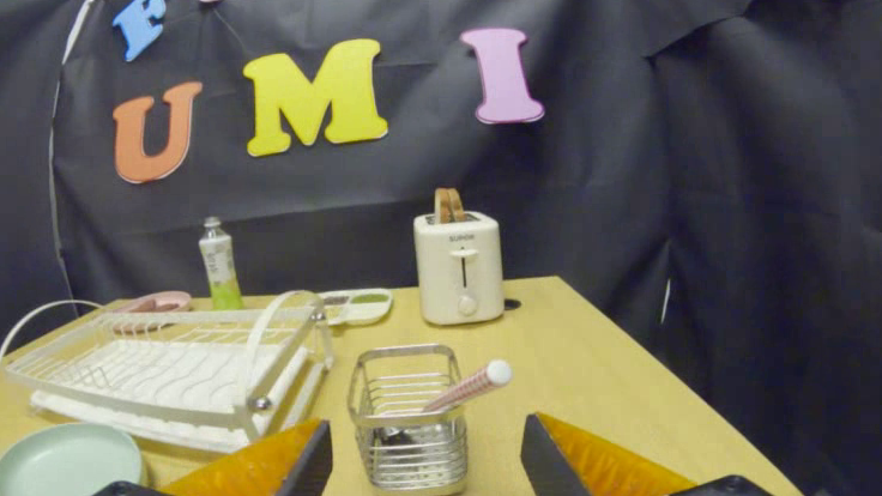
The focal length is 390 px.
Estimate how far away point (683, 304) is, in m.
0.764
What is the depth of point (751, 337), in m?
0.539
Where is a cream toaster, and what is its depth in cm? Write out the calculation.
Pixel: (453, 245)
Opposite edges: (418, 271), (501, 264)
Size in the image = sqrt((501 - 418)**2 + (271 - 264)**2) = 83 px
True size ~ 10.9 cm
Distance from the camera = focal length * true size / size in the image = 390 * 10.9 / 83 = 51.2 cm
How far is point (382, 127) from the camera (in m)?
0.784
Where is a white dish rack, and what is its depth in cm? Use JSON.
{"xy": [187, 388], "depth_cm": 37.6}
